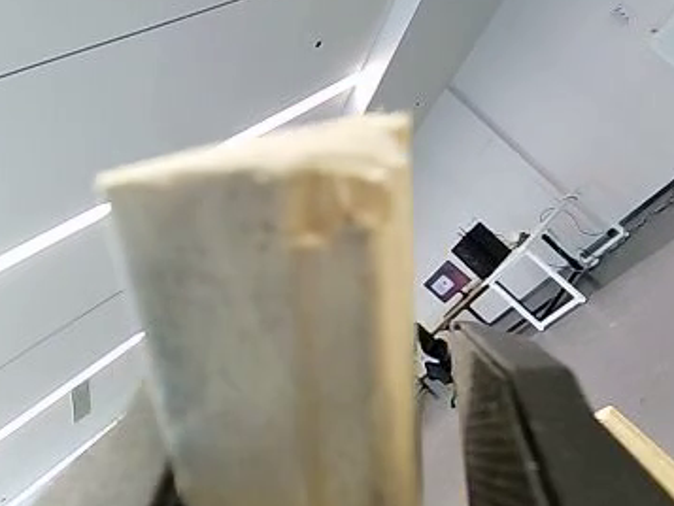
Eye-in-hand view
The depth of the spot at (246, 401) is 2.4 inches.
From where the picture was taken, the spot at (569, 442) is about 2.6 inches away.
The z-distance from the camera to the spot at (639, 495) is 2.3 inches.
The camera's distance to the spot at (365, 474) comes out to 2.4 inches.
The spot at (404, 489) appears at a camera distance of 2.5 inches.
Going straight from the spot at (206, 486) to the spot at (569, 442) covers 1.7 inches.
